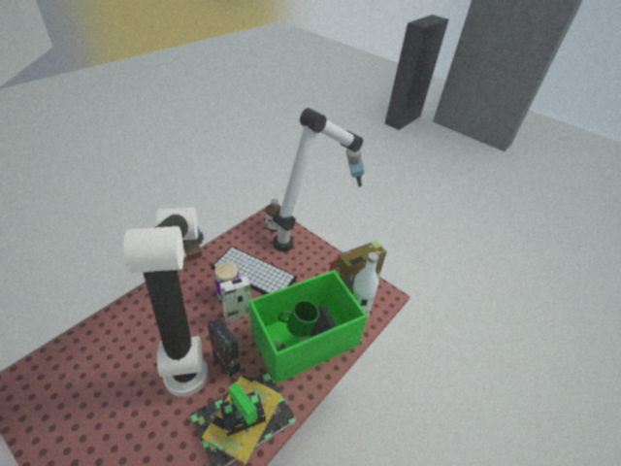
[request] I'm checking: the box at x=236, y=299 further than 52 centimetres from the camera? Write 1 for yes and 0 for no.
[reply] 1
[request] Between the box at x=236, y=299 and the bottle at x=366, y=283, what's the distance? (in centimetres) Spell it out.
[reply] forty-two centimetres
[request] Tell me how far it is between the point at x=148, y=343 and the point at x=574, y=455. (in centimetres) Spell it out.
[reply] two hundred three centimetres
